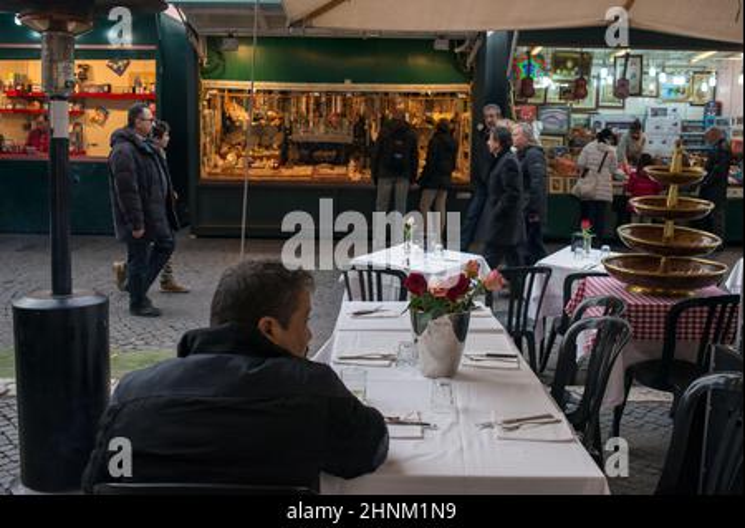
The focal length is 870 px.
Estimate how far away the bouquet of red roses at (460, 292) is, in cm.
343.0
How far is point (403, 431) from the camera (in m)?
2.797
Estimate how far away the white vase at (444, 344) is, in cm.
341.2
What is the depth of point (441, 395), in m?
3.074
